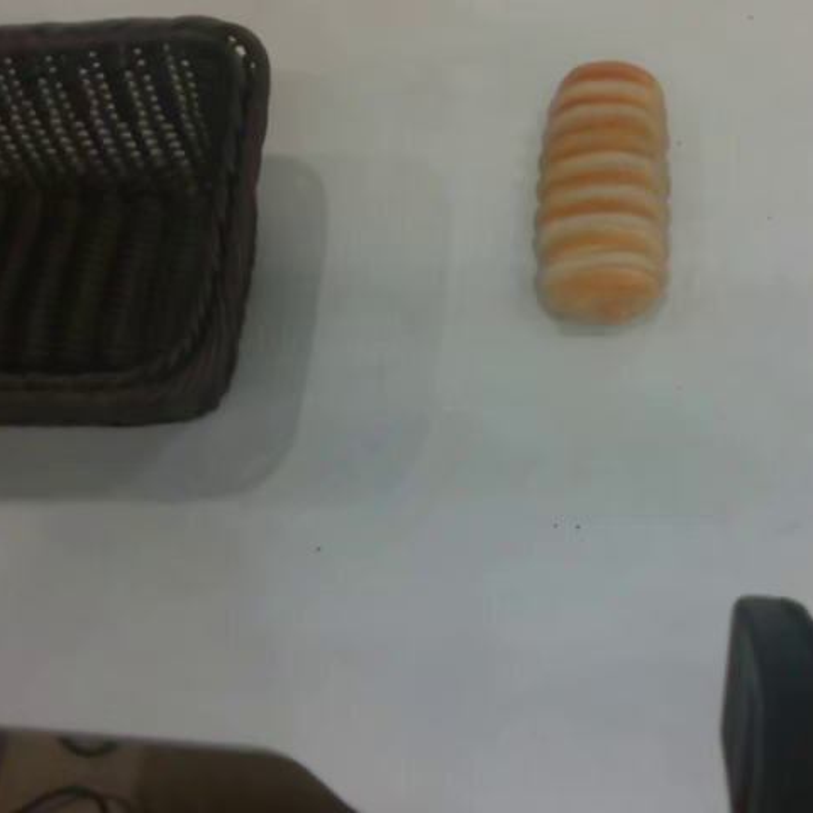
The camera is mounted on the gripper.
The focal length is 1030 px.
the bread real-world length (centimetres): 13
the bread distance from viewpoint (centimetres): 47
